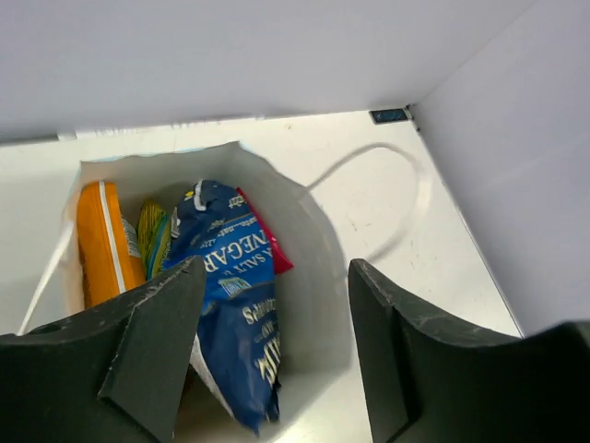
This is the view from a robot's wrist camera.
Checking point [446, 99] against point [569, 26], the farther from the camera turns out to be point [446, 99].
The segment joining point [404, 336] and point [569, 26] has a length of 75 cm.
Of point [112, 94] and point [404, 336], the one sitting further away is point [112, 94].
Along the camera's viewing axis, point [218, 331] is 24 cm out.
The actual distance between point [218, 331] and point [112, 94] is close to 36 cm.
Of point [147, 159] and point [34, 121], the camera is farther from point [34, 121].
